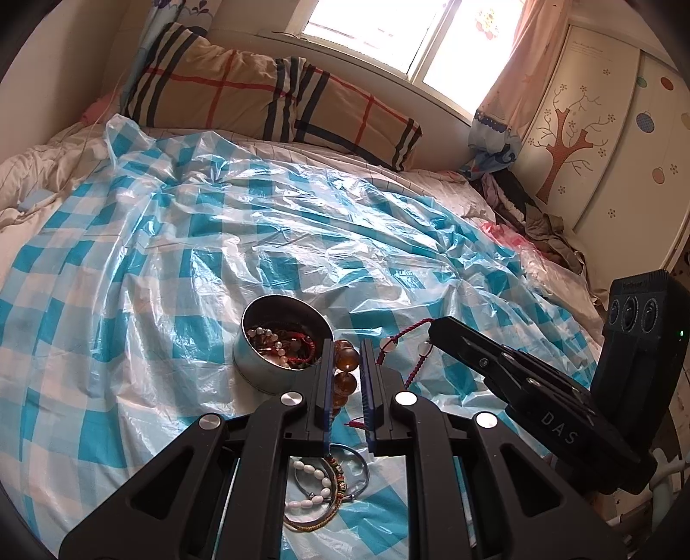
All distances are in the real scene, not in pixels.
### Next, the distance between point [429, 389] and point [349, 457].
147 millimeters

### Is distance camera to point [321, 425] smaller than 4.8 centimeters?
no

